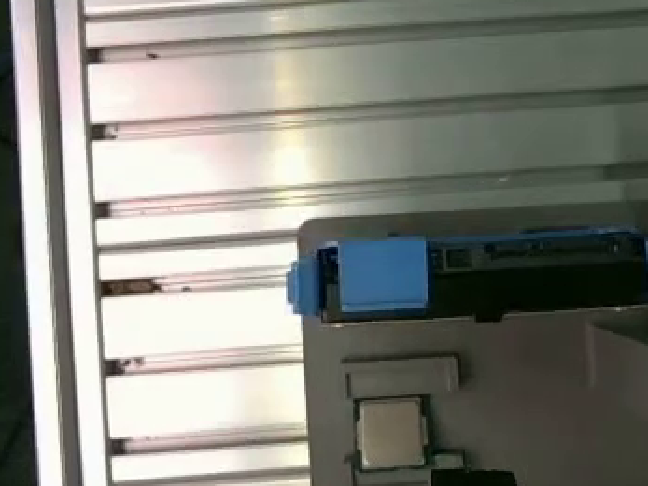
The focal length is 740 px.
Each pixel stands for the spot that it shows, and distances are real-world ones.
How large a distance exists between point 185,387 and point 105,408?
0.04 meters

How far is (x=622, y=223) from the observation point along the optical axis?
0.36 m

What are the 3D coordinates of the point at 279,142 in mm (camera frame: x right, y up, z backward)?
(-22, 51, -385)

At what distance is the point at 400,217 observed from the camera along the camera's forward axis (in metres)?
0.37

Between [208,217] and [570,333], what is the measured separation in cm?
19.2

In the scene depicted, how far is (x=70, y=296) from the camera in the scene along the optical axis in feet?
1.31

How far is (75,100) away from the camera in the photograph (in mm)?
395

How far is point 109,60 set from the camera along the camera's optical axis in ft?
1.31

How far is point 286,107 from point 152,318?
0.417ft

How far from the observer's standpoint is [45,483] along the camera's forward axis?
394 mm

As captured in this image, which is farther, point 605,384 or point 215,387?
point 215,387

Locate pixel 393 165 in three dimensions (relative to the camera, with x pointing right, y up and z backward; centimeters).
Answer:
(3.6, 4.0, -37.9)

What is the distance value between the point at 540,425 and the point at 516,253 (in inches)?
6.84

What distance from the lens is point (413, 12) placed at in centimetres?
37.8

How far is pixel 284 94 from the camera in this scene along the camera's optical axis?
0.39 meters

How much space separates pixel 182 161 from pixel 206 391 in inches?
4.62

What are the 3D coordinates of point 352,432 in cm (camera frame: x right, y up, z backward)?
(1.5, -9.3, -36.8)

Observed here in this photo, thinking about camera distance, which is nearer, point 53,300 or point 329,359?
point 329,359

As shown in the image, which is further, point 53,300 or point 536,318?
point 53,300

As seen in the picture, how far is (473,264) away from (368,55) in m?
0.19

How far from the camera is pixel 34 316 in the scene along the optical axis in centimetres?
39.5
